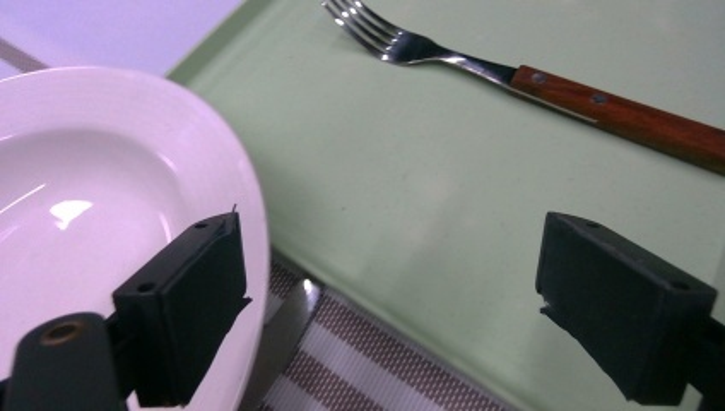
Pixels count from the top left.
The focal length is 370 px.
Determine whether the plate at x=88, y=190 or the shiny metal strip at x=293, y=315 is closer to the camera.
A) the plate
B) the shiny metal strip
B
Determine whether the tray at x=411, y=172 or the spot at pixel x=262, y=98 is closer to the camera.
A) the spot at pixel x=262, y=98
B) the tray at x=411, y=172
B
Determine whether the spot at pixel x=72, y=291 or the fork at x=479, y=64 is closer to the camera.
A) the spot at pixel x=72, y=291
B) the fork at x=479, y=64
A
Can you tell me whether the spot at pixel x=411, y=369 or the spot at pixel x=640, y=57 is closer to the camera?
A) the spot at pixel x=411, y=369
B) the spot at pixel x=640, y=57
A
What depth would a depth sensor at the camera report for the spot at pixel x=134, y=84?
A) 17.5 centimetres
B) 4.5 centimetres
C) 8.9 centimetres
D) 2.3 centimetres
A
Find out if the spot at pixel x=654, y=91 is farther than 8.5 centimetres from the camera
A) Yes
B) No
A
